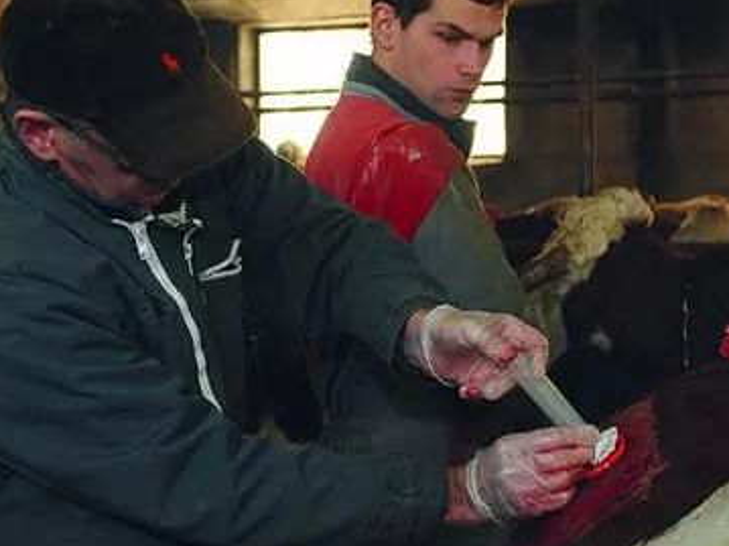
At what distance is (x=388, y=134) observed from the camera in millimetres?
2228

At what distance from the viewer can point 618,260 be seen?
2.94 meters

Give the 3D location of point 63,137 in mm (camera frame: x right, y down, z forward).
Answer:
(-343, -155, 1663)

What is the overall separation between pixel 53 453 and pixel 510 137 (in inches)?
310

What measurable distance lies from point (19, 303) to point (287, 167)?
0.54 m

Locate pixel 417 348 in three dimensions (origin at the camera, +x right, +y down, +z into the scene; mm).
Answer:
(63, 90, 1753)

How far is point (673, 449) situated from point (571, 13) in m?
7.56

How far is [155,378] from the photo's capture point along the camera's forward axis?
1.58 metres

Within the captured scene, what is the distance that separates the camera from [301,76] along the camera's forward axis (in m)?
9.73

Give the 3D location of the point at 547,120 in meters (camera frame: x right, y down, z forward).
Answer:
(1.14, -0.95, 9.12)

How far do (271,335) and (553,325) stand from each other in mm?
709

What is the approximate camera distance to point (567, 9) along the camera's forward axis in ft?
29.6

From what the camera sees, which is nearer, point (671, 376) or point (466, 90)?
point (466, 90)

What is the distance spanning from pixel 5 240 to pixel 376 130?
75cm

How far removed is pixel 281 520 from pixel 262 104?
858cm

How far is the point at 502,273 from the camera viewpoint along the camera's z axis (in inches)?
87.2

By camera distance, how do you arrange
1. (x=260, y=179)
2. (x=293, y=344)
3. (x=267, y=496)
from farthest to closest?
(x=293, y=344), (x=260, y=179), (x=267, y=496)

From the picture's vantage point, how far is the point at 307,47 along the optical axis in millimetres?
9677

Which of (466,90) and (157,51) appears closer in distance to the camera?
(157,51)

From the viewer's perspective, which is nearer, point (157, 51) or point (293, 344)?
point (157, 51)

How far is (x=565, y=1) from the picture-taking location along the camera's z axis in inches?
351

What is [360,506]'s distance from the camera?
61.5 inches

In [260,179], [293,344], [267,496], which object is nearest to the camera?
[267,496]
